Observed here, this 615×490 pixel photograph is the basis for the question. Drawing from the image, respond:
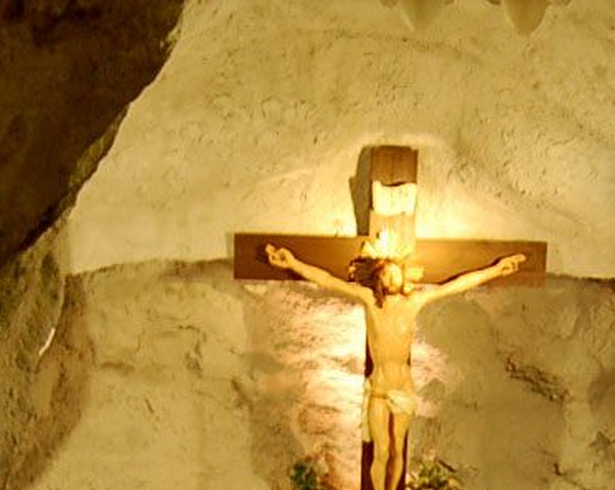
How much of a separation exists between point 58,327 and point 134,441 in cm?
104

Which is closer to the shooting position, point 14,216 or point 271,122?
point 14,216

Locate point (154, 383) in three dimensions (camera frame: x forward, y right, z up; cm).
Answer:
(1350, -113, -102)

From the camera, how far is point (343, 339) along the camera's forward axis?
45.3 ft

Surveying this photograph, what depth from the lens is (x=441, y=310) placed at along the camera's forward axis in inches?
548

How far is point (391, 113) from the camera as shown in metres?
13.7

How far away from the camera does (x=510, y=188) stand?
13.9 metres

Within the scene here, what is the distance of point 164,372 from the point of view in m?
13.5

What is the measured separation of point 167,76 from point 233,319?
6.43ft

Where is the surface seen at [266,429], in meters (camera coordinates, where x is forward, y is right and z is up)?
(13.61, -0.31, -1.38)

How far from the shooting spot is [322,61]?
44.0ft

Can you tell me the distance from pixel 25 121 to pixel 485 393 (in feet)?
25.9

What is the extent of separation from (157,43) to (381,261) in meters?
6.30

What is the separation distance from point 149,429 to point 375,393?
1.76 m

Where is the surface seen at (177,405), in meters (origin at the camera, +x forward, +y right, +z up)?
(13.52, -0.96, -1.19)

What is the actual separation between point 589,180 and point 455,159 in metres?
1.03

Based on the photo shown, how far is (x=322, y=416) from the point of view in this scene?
1366 centimetres

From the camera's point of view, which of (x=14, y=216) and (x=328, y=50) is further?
(x=328, y=50)

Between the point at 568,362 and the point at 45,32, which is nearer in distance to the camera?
the point at 45,32

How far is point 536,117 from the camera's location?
1363 centimetres

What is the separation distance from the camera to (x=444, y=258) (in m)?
13.1
